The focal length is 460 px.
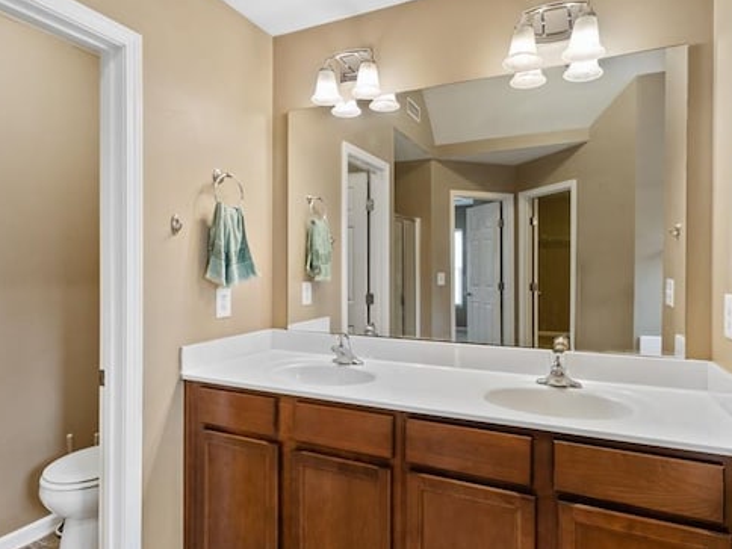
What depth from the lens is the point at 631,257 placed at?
5.44 feet

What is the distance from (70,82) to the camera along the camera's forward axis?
2306mm

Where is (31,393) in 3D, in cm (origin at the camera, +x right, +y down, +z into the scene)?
(-158, 56, 220)

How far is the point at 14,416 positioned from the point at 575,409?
7.83 feet

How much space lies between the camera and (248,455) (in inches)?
65.4

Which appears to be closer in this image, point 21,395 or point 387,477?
point 387,477

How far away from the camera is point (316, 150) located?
2.22 m

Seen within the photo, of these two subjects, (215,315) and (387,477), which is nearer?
(387,477)

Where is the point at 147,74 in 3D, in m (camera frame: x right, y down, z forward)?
(-0.77, -0.71, 1.61)

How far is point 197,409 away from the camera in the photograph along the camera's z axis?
1.78 meters

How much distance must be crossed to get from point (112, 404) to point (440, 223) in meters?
1.42

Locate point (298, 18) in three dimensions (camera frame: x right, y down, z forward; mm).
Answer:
(-307, -1167, 2061)

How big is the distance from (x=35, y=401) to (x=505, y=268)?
227 centimetres

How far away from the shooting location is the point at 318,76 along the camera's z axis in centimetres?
207

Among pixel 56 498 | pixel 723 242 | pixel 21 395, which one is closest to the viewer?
pixel 723 242

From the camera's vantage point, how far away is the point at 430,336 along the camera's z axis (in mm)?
1977

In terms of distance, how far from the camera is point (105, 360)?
1570 mm

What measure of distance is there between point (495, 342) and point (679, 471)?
79cm

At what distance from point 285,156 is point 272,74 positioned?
0.41m

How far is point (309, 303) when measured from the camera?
7.32 ft

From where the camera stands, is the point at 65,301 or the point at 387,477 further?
the point at 65,301

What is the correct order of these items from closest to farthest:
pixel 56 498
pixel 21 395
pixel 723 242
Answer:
pixel 723 242, pixel 56 498, pixel 21 395

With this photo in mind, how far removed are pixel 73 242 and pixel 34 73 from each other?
816 millimetres
